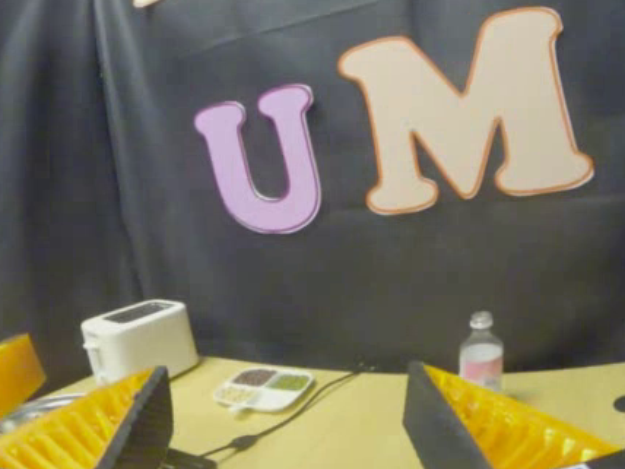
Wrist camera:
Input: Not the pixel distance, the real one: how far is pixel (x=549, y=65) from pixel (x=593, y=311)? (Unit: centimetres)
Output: 44
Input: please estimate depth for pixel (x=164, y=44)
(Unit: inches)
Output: 37
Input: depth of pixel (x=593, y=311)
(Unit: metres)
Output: 0.65
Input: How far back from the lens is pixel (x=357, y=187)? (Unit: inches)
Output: 31
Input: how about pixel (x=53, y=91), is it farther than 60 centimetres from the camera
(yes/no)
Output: Yes
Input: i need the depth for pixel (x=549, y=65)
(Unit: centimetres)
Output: 59
